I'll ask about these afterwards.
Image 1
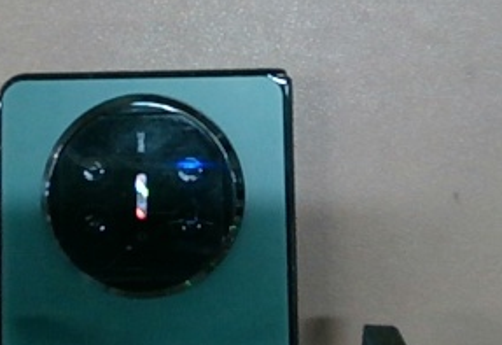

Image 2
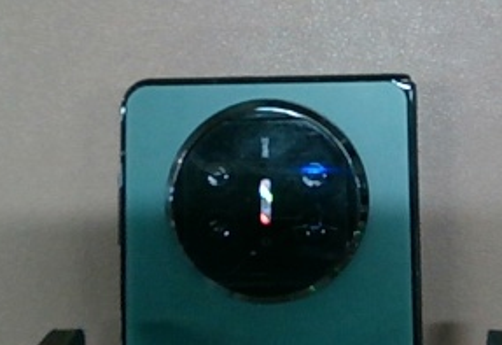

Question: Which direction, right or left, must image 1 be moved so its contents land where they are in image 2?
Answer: right

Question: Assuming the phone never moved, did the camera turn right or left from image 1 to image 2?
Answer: left

